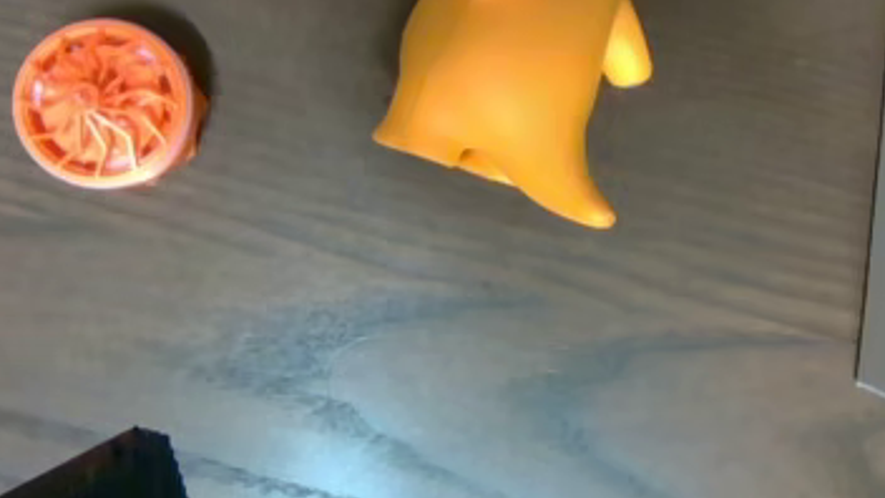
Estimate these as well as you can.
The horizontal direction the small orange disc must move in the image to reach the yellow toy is right.
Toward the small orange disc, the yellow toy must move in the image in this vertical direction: down.
